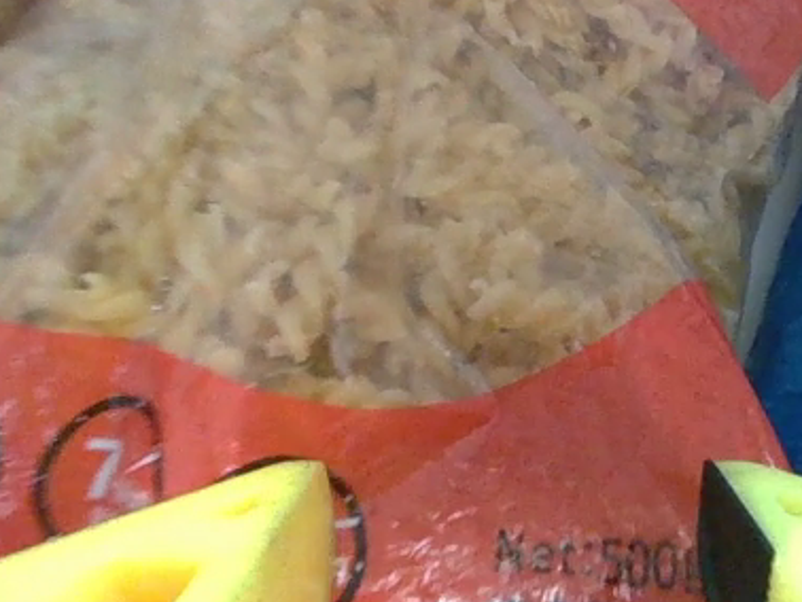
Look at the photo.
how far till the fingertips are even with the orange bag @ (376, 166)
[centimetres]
Approximately 3.7 centimetres.
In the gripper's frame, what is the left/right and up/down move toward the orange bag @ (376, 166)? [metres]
The in-plane displacement from the gripper axis to the orange bag @ (376, 166) amounts to 0.020 metres to the left and 0.025 metres up.
